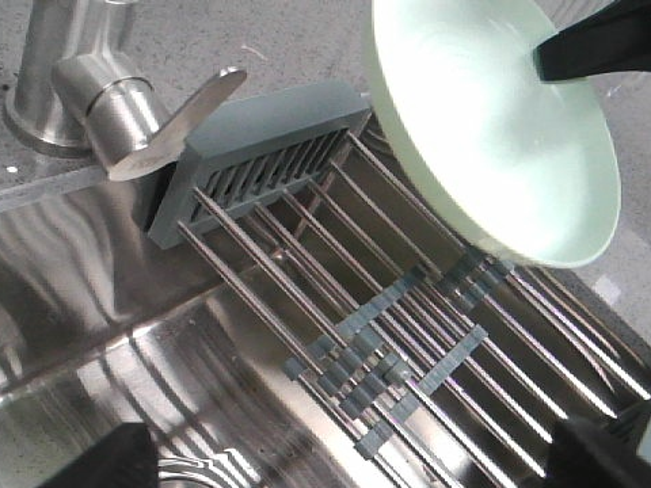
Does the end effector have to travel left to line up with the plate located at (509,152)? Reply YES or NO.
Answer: NO.
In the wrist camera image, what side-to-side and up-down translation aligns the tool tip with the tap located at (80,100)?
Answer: Left: 5.0 inches, up: 1.7 inches.
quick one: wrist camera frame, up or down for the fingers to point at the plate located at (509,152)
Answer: Up.
